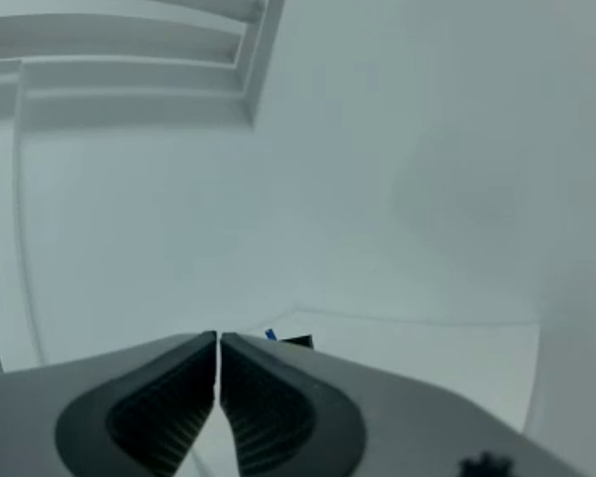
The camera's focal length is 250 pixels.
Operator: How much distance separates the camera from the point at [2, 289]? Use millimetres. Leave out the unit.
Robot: 387
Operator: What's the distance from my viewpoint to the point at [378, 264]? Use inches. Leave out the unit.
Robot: 30.3
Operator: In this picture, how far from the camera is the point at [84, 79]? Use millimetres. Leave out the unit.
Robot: 586
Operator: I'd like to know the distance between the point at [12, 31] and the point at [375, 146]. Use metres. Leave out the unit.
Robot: 1.324
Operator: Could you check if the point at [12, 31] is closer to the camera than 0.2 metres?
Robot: no
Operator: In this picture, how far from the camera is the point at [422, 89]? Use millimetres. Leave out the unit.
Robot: 564
